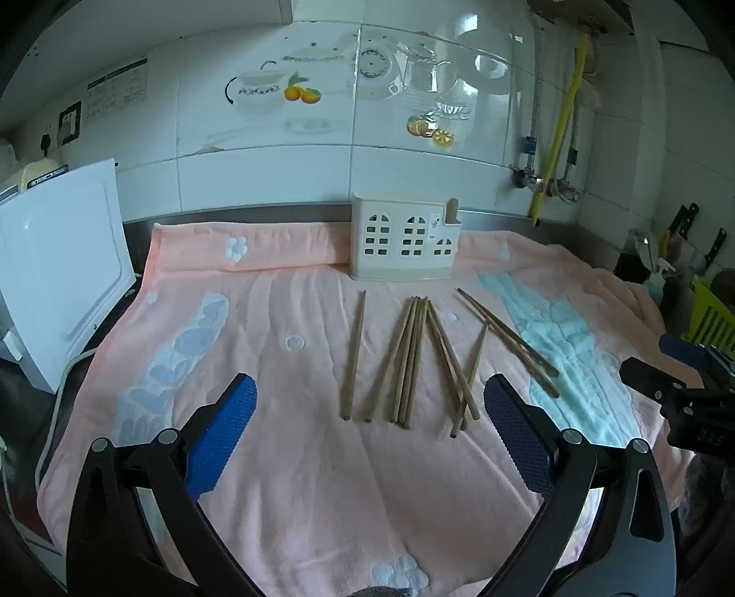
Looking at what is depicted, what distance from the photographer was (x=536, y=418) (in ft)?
0.23

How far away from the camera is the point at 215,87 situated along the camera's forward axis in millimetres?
335

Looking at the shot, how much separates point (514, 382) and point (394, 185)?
40.1 cm

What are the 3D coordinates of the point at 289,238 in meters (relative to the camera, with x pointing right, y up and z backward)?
(-0.143, 0.104, -0.479)

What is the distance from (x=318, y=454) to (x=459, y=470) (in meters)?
0.12

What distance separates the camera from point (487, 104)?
446mm

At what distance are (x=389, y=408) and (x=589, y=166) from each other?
81.6 cm

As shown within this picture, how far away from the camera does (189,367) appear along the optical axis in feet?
0.91

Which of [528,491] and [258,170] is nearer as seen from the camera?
[528,491]

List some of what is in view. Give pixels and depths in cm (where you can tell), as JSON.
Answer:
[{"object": "white appliance", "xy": [60, 271]}, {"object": "cream utensil holder", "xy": [404, 236], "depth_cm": 45.7}, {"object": "pink towel", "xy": [299, 459], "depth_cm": 20.6}]

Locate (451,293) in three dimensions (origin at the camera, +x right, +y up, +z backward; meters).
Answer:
(0.141, 0.006, -0.476)

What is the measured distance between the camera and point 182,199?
0.43m

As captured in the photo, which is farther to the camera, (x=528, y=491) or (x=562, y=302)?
(x=562, y=302)

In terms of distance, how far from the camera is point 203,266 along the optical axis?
1.484 ft

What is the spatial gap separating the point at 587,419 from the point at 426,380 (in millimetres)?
211

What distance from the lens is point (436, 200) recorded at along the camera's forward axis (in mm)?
500

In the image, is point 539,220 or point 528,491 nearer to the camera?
point 528,491

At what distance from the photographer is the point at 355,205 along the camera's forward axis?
16.97 inches
